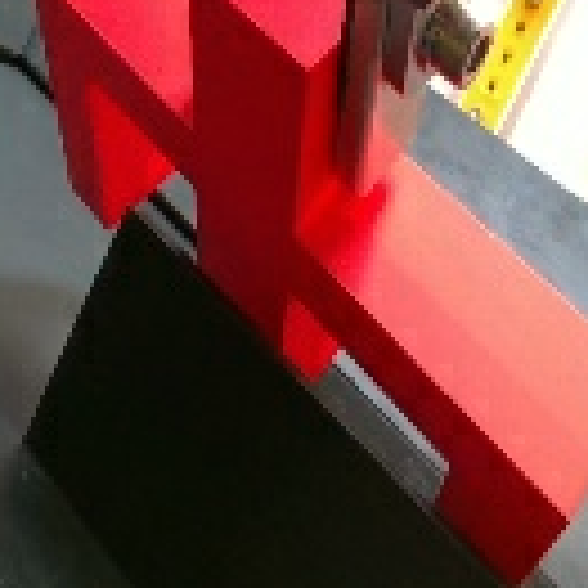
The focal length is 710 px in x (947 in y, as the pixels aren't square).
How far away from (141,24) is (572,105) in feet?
1.523

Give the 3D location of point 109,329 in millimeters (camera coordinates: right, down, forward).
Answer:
(-41, 6, 154)

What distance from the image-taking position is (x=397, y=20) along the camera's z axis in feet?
0.357

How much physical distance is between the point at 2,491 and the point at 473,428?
3.69 inches

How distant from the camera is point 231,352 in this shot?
143 mm

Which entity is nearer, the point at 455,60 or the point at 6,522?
the point at 455,60

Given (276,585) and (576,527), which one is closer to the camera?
(276,585)

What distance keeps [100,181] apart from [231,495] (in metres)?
0.093

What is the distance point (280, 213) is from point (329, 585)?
5.4 centimetres

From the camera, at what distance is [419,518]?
129mm

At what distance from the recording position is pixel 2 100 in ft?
1.245

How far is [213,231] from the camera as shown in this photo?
16.0 cm

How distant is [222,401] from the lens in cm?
14.3

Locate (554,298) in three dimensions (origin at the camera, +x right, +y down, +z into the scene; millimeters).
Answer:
(52, 0, 143)

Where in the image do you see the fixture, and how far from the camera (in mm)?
(262,567), 139 mm

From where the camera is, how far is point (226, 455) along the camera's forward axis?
0.468ft

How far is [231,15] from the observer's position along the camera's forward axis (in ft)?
0.406
